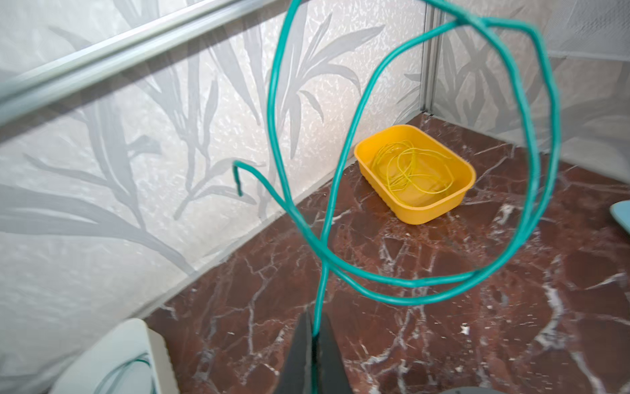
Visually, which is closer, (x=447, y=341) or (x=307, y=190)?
(x=447, y=341)

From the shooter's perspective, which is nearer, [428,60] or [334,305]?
[334,305]

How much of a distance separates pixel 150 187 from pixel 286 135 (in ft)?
0.928

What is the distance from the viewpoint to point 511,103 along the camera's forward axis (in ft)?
1.820

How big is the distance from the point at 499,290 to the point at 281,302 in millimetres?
362

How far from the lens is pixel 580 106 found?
46.1 cm

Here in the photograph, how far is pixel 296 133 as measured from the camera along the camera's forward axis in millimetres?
536

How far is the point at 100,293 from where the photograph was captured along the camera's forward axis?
0.449 m

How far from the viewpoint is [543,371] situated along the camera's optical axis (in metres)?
0.284

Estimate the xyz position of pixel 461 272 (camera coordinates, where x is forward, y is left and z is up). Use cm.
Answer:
(38.0, -24.6, -11.9)

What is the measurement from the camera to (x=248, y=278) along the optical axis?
478mm

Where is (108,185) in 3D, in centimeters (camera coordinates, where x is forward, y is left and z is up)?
(37.6, 34.3, 1.8)

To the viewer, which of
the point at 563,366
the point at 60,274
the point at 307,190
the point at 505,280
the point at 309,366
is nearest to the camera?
the point at 309,366

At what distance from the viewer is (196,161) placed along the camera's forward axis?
43.7cm

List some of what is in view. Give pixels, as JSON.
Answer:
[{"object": "thin green cable", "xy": [538, 163]}]

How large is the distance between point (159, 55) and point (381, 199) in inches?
18.22

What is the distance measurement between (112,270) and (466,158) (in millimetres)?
791

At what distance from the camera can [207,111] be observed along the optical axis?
40.9 centimetres
